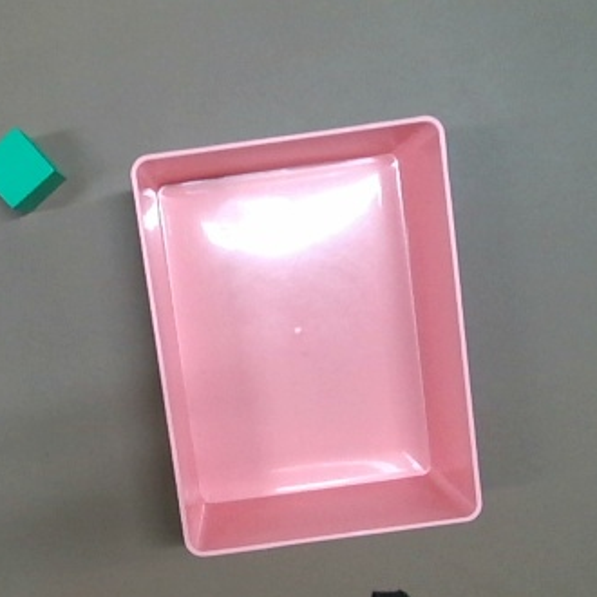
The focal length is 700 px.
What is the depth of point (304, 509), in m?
0.629
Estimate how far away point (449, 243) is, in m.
0.560
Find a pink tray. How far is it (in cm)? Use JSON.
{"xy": [303, 255], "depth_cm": 64.0}
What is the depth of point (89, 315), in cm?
65.1
